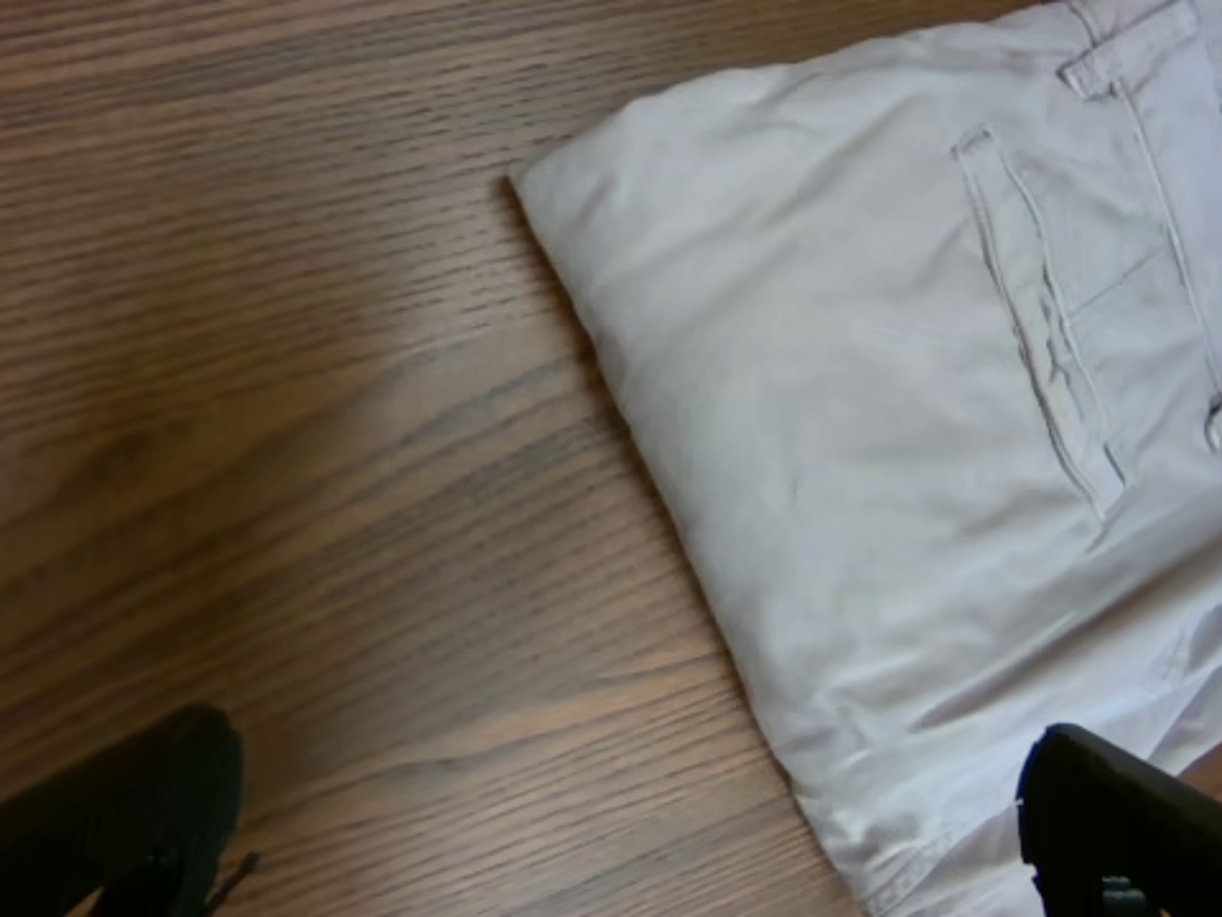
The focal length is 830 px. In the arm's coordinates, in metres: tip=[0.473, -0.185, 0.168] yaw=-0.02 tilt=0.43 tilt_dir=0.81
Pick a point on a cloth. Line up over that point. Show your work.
Cloth: pixel (935, 253)
Where the gripper would land: (472, 494)
Offset right in the picture ≈ 0.158 m
Offset up in the picture ≈ 0.079 m
Picture right, in the arm's axes = (cos(yaw), sin(yaw)) = (cos(-0.02), sin(-0.02)) = (1.000, -0.020)
Picture up, in the arm's axes = (-sin(yaw), cos(yaw)) = (0.020, 1.000)
Move = offset right × picture right + offset up × picture up = 0.158 × (1.000, -0.020) + 0.079 × (0.020, 1.000) = (0.160, 0.076) m
Goal = tip + move = (0.473, -0.185) + (0.160, 0.076) = (0.633, -0.109) m
Distance to move = √(0.160² + 0.076²) = 0.177 m
Already lined up (within 0.02 m)? 0.177 ≥ 0.02, so no
